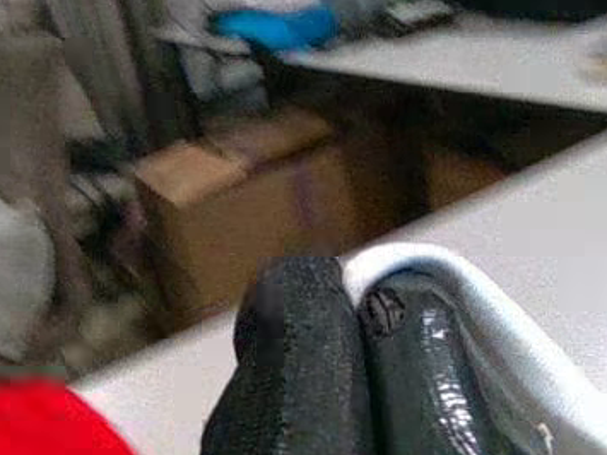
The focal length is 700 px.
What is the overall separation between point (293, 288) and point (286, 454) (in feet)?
0.086

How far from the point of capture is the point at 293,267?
0.288 feet

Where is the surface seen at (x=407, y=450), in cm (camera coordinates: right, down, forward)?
(0.9, 2.0, 6.2)

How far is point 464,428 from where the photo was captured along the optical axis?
0.062 m

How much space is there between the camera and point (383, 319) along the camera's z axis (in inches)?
3.10

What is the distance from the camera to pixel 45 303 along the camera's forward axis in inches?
42.55

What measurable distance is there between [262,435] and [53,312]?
113.5 centimetres

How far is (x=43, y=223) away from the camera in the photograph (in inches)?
43.44

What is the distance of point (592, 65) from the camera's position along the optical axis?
90.9 centimetres

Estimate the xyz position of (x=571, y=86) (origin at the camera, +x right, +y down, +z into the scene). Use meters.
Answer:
(0.344, -0.181, 0.897)

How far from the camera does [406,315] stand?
0.255ft

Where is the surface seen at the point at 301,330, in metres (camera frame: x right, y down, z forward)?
(0.000, 0.011, 0.073)

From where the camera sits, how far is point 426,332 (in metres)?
0.074

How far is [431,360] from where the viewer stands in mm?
70
